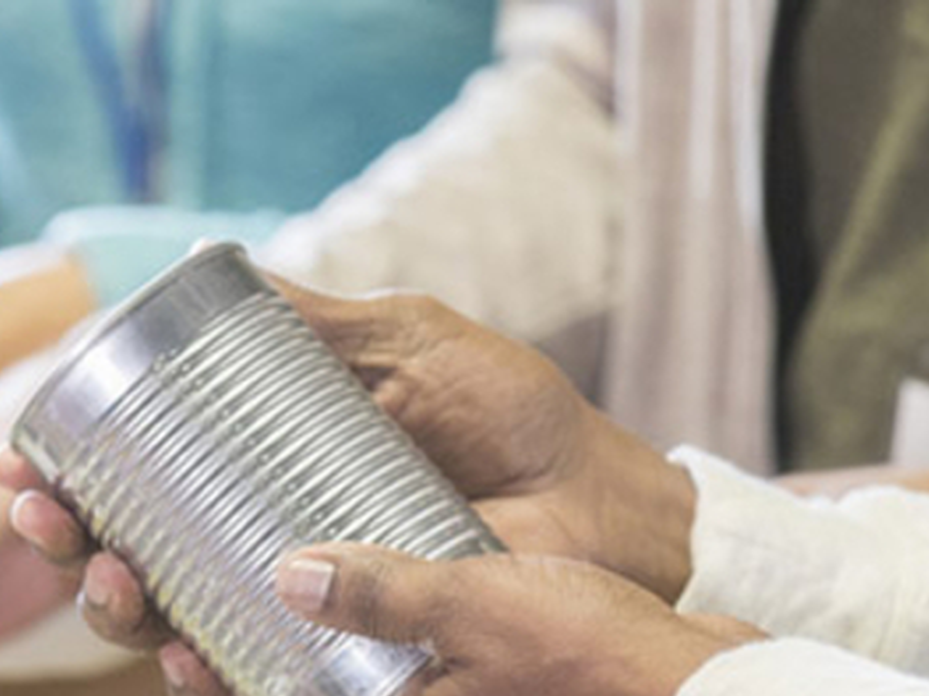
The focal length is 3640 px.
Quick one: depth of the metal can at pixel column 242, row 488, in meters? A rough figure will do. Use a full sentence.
Measured from the camera, the metal can at pixel column 242, row 488 is 0.90m away.
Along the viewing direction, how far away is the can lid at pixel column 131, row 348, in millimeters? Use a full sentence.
The can lid at pixel column 131, row 348 has a depth from the camera of 896mm.
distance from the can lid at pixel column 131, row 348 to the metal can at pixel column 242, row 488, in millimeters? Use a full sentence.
The 3D distance between the can lid at pixel column 131, row 348 and the metal can at pixel column 242, row 488 comes to 44mm.
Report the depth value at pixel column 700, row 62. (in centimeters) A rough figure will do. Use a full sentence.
The camera is separated from pixel column 700, row 62 by 126cm.
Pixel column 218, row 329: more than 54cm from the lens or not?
yes
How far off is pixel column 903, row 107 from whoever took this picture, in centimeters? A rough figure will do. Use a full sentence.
From the lens, pixel column 903, row 107 is about 121cm away.
